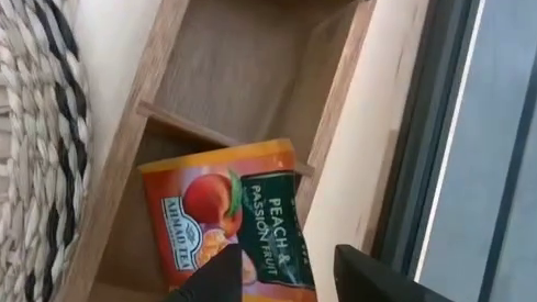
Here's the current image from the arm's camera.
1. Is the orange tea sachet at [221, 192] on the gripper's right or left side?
Left
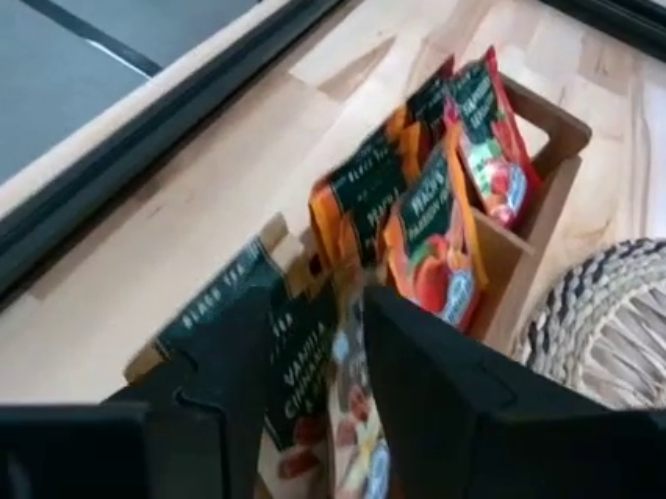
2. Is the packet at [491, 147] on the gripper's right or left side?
Right
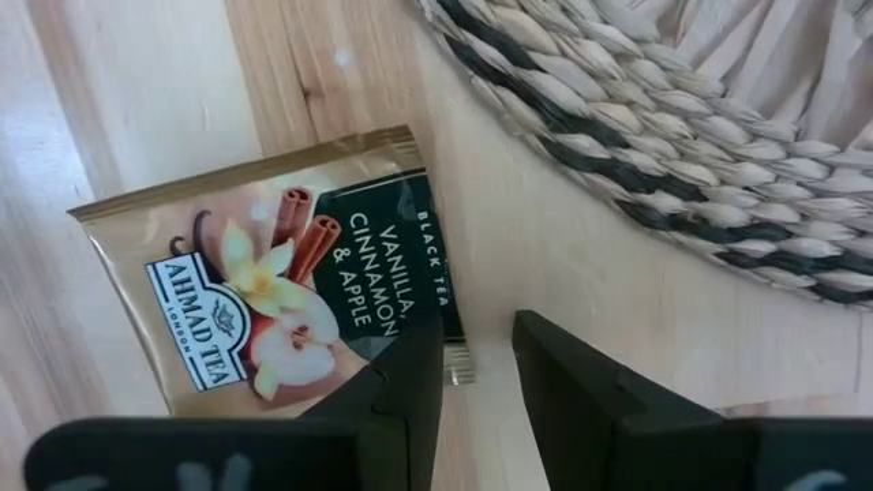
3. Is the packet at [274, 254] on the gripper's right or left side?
Left
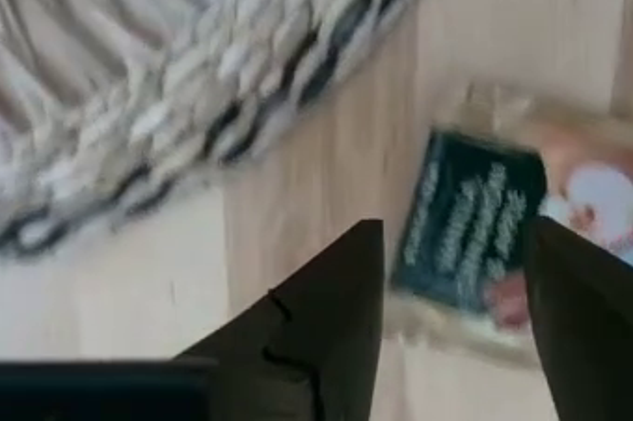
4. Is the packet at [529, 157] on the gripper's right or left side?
Right
